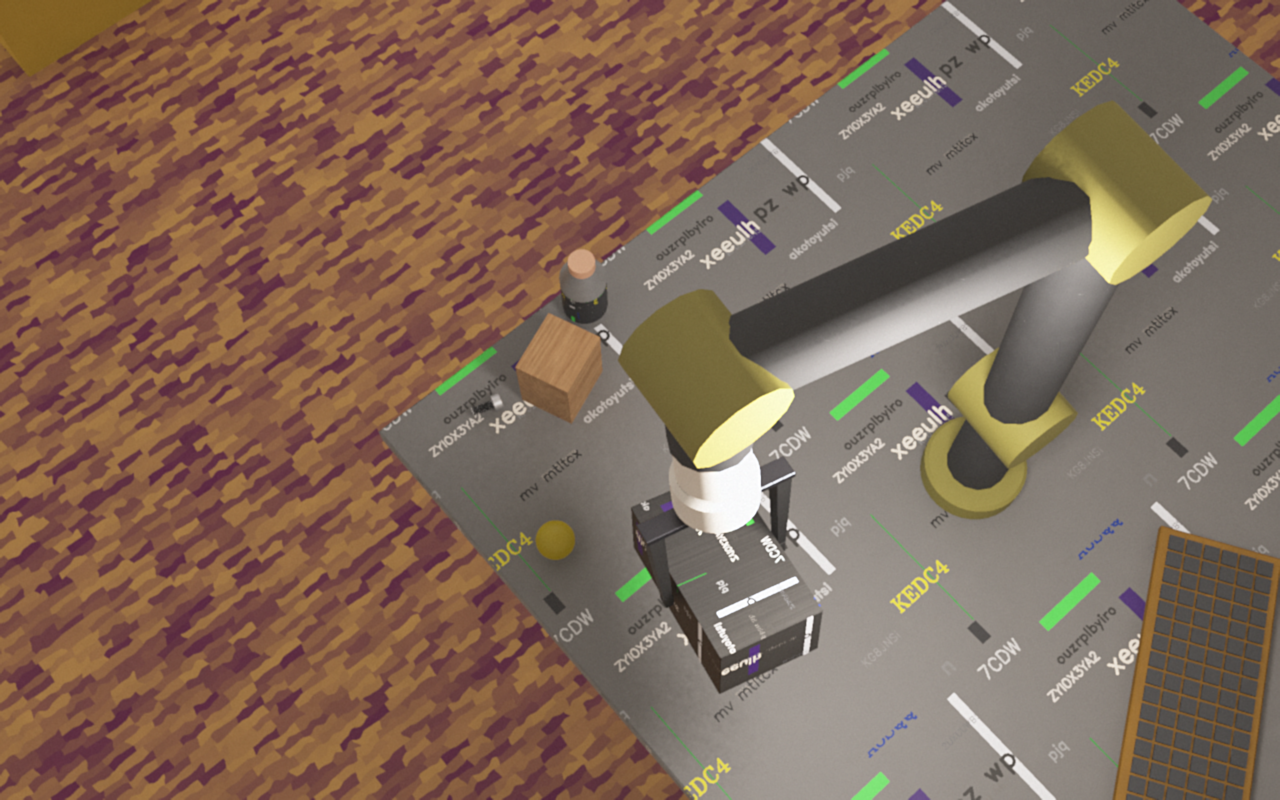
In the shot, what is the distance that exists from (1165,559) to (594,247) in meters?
1.485

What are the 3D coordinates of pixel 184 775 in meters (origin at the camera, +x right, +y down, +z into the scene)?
(-0.771, 0.636, 2.339)

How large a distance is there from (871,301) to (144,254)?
2143mm

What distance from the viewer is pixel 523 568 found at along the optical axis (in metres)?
1.506

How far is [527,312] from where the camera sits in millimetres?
2680

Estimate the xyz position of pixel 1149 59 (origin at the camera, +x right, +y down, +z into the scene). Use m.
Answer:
(0.651, -0.435, 1.767)

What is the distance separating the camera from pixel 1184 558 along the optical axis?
4.892 feet

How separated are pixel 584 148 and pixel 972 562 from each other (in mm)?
1566

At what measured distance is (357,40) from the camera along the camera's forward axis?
9.634 feet

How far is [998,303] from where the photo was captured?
5.349ft

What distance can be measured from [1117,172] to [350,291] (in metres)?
1.992

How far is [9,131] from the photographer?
285.0cm

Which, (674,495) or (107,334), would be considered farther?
(107,334)

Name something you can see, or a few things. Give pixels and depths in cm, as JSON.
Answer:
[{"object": "bottle", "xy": [584, 290], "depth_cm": 153.9}, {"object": "bolt", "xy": [489, 405], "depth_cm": 156.8}]

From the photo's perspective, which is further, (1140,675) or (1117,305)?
(1117,305)

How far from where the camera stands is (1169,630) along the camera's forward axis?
145.8cm

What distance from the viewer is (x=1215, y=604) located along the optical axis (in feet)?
4.820
